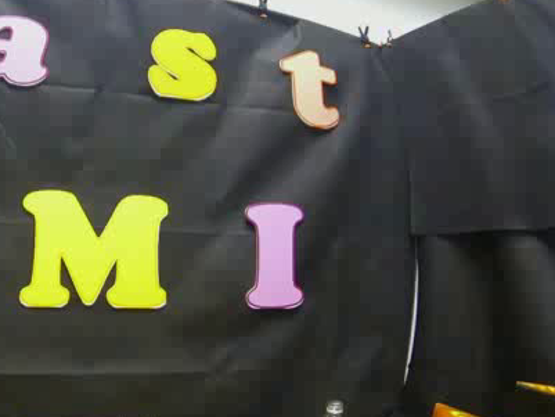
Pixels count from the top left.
Quick check: how far is the spot at pixel column 229, row 202 from the spot at pixel column 26, row 151 in cm?
50.3

Work out how far the spot at pixel column 234, row 369 is from the camera's viewpoint. Measure in cm.
98.3

Give me the direct distance from the spot at pixel column 39, row 306 to the spot at pixel column 237, row 331. Measure in cm.
46.7

Please estimate how far the spot at pixel column 72, row 380 lies from the spot at pixel column 234, row 369. Measure in cm.
38.4

Could you estimate how far the spot at pixel column 237, row 331 is from the camera in cm?
101.3

